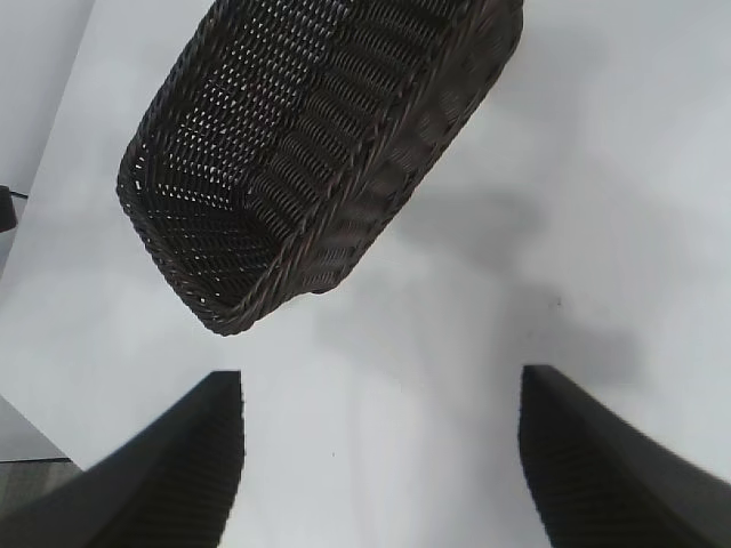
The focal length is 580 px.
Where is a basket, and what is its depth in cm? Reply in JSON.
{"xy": [295, 125], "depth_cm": 43.9}
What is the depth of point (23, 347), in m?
0.634
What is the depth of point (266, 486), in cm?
40.2
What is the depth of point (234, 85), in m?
0.416
